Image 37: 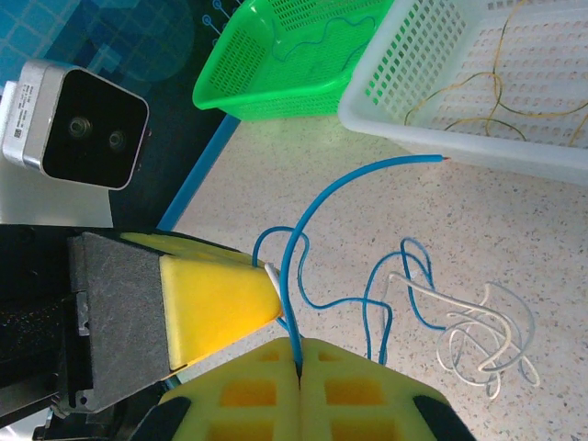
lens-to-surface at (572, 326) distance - 27.2 centimetres
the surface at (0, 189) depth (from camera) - 14.6 centimetres
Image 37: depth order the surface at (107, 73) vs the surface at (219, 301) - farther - the surface at (107, 73)
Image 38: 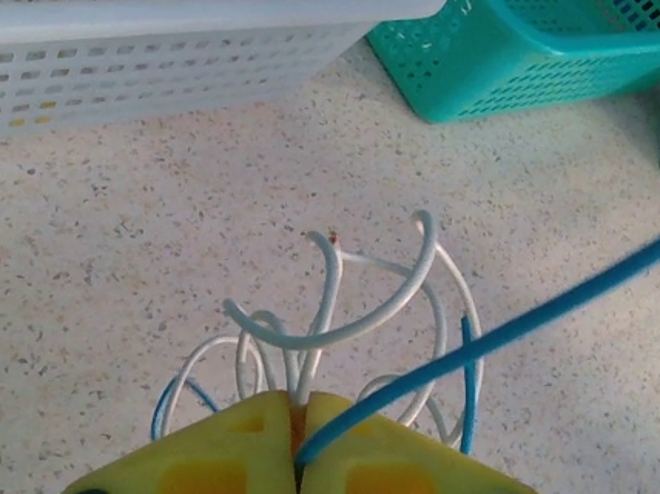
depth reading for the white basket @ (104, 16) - 17.1 centimetres
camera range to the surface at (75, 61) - 19.7 centimetres
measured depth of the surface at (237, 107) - 32.3 centimetres
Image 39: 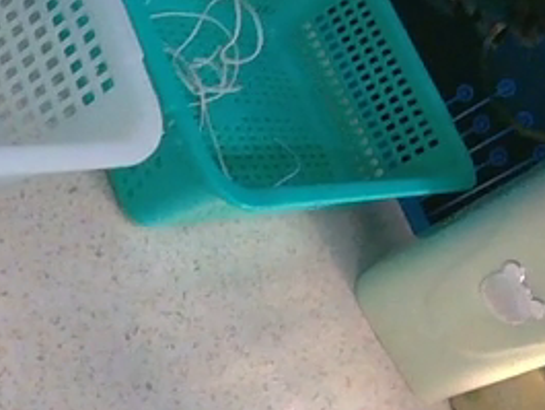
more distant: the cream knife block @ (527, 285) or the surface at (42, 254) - the cream knife block @ (527, 285)
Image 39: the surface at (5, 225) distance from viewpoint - 44.3 centimetres
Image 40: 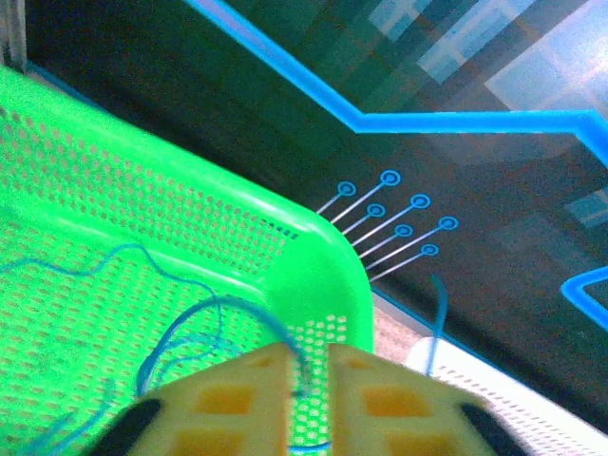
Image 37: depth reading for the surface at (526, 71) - 37.3 centimetres
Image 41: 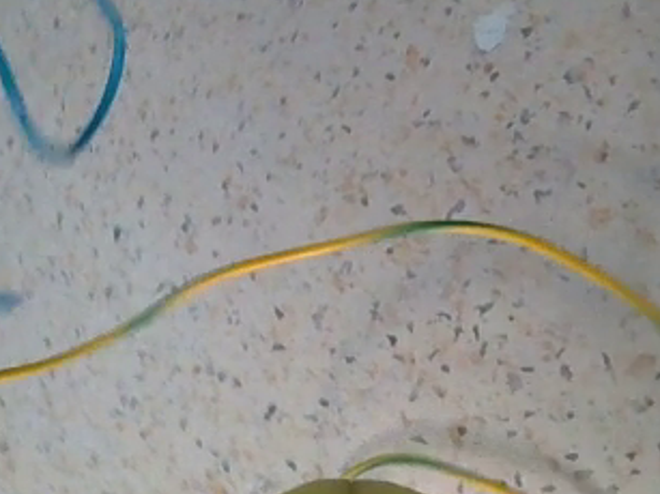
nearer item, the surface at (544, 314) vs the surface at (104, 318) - the surface at (544, 314)
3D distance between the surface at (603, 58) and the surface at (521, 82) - 1.6 centimetres
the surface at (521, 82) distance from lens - 16.1 centimetres
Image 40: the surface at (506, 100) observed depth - 24.7 centimetres
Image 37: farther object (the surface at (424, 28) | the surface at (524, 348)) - the surface at (424, 28)
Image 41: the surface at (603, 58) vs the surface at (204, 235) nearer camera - the surface at (603, 58)
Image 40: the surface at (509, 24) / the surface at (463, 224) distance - 17.4 centimetres
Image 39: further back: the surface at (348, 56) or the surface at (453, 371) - the surface at (348, 56)
